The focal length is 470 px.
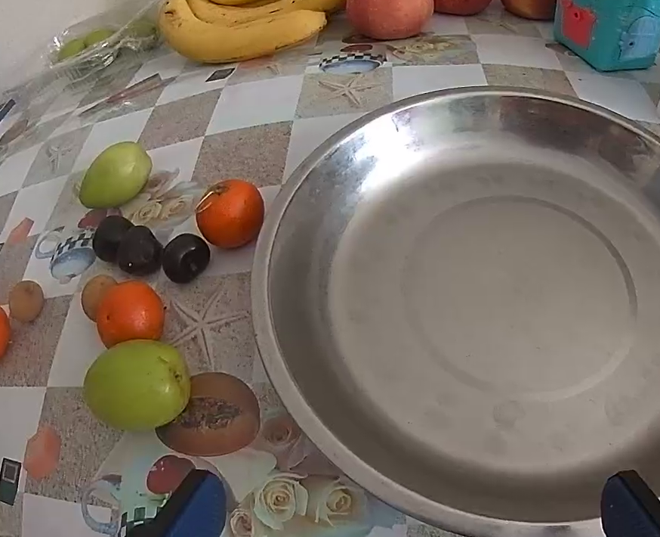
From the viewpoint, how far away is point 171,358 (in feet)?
0.612

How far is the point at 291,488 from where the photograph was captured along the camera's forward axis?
6.67 inches

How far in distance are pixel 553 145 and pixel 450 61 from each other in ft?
0.426

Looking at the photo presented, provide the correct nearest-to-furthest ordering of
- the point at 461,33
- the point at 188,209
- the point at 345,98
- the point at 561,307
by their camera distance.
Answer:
the point at 561,307
the point at 188,209
the point at 345,98
the point at 461,33

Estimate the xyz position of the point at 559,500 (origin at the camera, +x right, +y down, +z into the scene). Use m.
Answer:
(0.080, 0.081, 0.134)

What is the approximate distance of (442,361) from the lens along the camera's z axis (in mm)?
190

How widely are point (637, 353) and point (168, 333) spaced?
229 millimetres

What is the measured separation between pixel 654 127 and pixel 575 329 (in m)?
0.192

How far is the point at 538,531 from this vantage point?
11.3 cm

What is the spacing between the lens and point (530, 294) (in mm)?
200

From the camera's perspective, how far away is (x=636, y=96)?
0.932 ft

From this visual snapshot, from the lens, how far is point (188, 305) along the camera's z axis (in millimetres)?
237

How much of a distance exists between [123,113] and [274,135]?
0.179 m

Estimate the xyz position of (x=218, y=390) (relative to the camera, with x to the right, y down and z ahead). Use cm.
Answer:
(-5.2, 5.4, 20.4)

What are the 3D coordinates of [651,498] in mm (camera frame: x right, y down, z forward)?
(67, 47, 71)

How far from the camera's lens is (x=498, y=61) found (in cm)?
32.2

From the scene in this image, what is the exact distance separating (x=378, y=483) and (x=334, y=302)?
0.096 m

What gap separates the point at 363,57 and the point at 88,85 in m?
0.336

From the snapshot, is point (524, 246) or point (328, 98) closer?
point (524, 246)

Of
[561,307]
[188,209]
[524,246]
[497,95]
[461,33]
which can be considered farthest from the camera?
[461,33]

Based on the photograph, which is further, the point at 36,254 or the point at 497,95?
the point at 36,254

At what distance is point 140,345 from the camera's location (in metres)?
0.189

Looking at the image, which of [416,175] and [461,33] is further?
[461,33]
